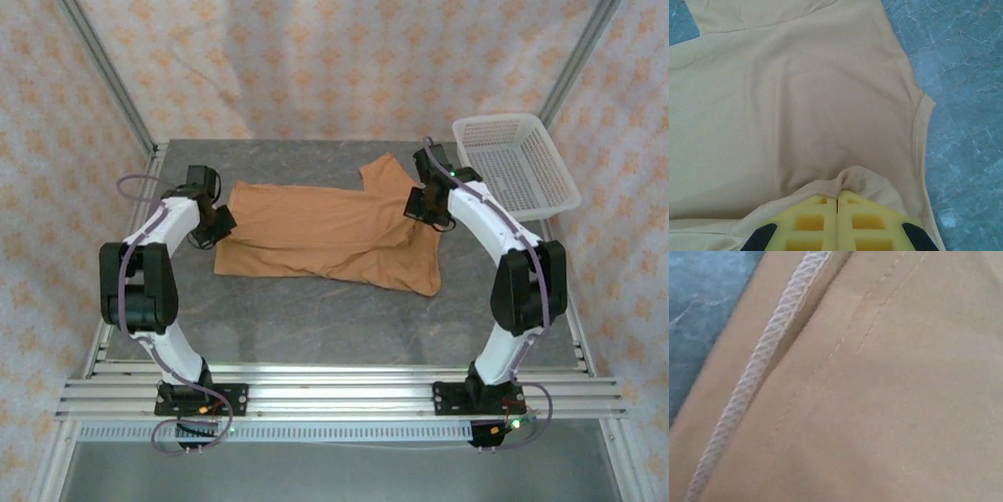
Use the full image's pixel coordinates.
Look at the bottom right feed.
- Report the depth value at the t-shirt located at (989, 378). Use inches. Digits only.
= 6.7
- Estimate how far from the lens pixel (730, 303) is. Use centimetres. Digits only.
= 14.1
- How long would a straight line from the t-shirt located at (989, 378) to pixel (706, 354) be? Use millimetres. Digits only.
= 89
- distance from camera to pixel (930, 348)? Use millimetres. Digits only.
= 163
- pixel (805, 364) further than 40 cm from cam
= no
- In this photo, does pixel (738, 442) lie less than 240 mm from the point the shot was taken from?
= yes
